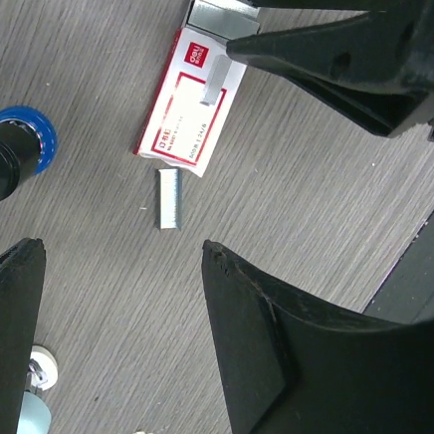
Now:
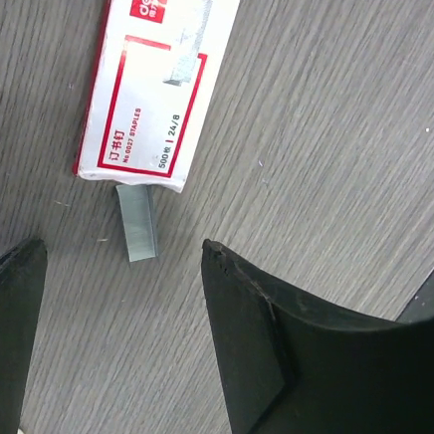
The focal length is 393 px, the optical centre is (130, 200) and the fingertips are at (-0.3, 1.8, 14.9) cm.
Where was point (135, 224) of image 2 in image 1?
[167, 200]
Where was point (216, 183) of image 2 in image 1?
[225, 179]
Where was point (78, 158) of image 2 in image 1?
[138, 144]
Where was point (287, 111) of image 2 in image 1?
[275, 137]
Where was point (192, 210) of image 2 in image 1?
[207, 196]
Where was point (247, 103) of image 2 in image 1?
[249, 127]
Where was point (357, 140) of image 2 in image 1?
[324, 164]
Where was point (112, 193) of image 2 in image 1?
[155, 175]
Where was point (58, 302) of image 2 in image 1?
[104, 252]
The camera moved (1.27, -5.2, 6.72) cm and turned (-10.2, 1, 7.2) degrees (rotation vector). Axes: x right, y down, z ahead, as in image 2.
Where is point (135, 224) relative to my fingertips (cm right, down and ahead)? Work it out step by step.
Same point in image 1: (167, 200)
Lens distortion: small
Corrected for the turn = (167, 200) rotated by (10.2, -1, -7.2) degrees = (156, 125)
Parallax in y = 125 − 224 = -99 px
Pixels from centre = 125 − 200 = -75 px
Depth = (focal length × move down − pixels from centre × move ahead) ÷ parallax = (393 × (-5.2) − (-75) × 6.72) ÷ (-99) = (-2043.6 − (-504)) ÷ (-99) = -1539.6 ÷ (-99) = 15.6 cm
Right of the camera = (x − centre x) × depth ÷ focal length = (135 − 130) × 15.6 ÷ 393 = 0.2 cm
Down from the camera = (y − centre y) × depth ÷ focal length = (224 − 200) × 15.6 ÷ 393 = 1.0 cm
Offset = (right, down, depth) − fingertips = (0.2, 1.0, 15.6) − (-0.3, 1.8, 14.9) = (0.5, -0.8, 0.7) cm
Is that point where the fingertips would close? maybe
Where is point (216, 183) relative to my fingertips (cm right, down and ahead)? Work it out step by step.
Same point in image 1: (225, 179)
Lens distortion: small
Corrected for the turn = (225, 179) rotated by (10.2, -1, -7.2) degrees = (212, 96)
Parallax in y = 96 − 183 = -87 px
Pixels from centre = 96 − 200 = -104 px
Depth = (focal length × move down − pixels from centre × move ahead) ÷ parallax = (393 × (-5.2) − (-104) × 6.72) ÷ (-87) = (-2043.6 − (-698.88)) ÷ (-87) = -1344.72 ÷ (-87) = 15.5 cm
Right of the camera = (x − centre x) × depth ÷ focal length = (216 − 130) × 15.5 ÷ 393 = 3.4 cm
Down from the camera = (y − centre y) × depth ÷ focal length = (183 − 200) × 15.5 ÷ 393 = -0.7 cm
Offset = (right, down, depth) − fingertips = (3.4, -0.7, 15.5) − (-0.3, 1.8, 14.9) = (3.7, -2.5, 0.6) cm
Is that point where the fingertips would close? no
